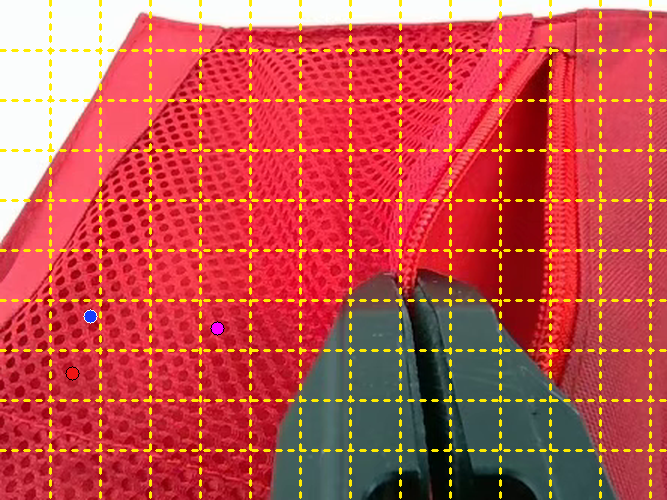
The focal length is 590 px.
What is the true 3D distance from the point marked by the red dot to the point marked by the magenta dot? approximately 34 millimeters
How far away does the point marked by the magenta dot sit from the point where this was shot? approximately 133 millimeters
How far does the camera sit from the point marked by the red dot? approximately 133 millimeters
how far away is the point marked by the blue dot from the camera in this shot approximately 143 millimeters
